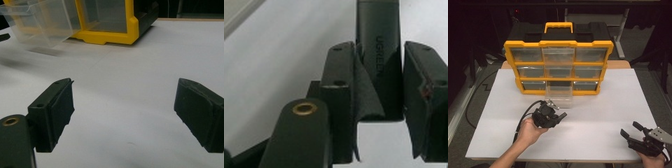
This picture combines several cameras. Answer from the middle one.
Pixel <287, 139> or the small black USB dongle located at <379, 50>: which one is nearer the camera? Pixel <287, 139> is closer to the camera.
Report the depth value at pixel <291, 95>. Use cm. The depth is 16.7 cm.
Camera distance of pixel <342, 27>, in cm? I'd say 17.7 cm.
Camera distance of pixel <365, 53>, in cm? Somewhere near 9.9 cm.
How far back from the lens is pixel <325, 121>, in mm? It's about 71 mm away.
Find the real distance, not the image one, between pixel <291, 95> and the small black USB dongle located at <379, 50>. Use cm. 8.3 cm or so.
